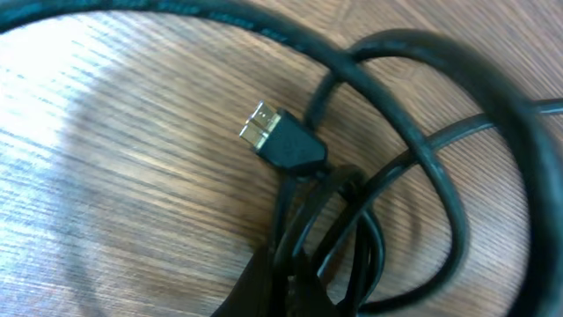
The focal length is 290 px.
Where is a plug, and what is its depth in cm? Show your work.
Location: (284, 142)
Edges: (271, 164), (299, 123)
Apparent span = √((299 - 271)² + (164 - 123)²) = 50 px
True span ≈ 1.5 cm
Distance = focal length · true span / apparent span = 290 · 1.5 / 50 = 8.7 cm
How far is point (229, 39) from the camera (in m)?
0.088
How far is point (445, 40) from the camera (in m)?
0.113
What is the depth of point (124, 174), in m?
0.087
